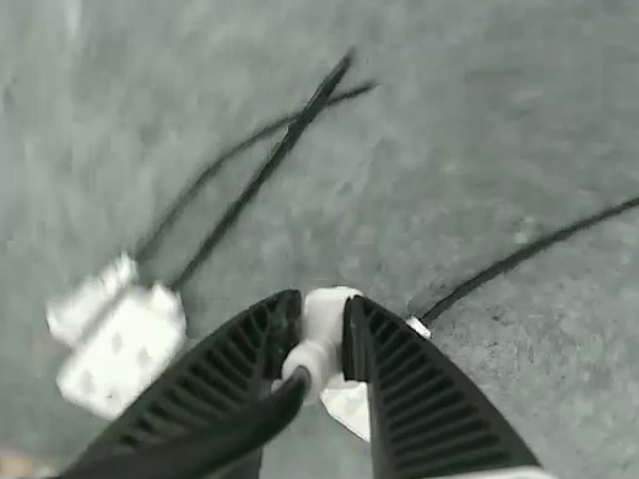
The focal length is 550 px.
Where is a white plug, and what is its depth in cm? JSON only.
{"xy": [72, 312], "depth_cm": 22.5}
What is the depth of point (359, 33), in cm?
23.4
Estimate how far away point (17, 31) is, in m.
0.210
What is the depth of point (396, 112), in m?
0.243
